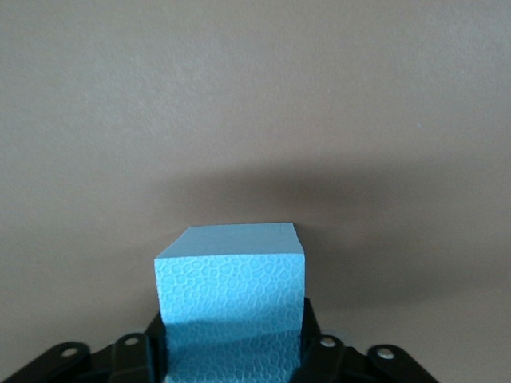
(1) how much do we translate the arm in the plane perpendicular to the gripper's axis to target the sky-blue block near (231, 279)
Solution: 0.0 inches to the left / 1.2 inches up
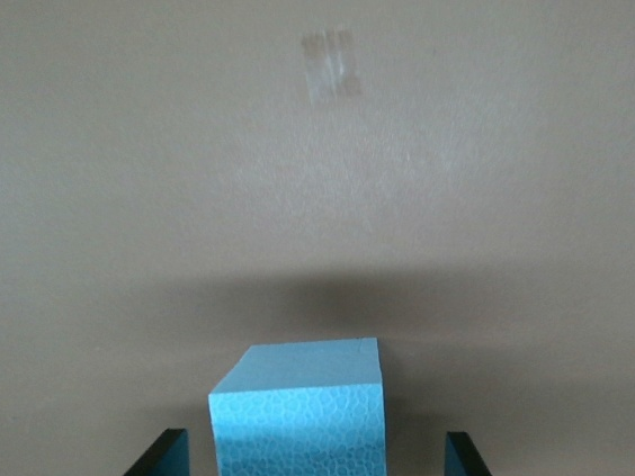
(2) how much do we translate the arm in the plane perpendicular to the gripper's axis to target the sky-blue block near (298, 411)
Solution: 0.2 inches to the left / 0.8 inches up
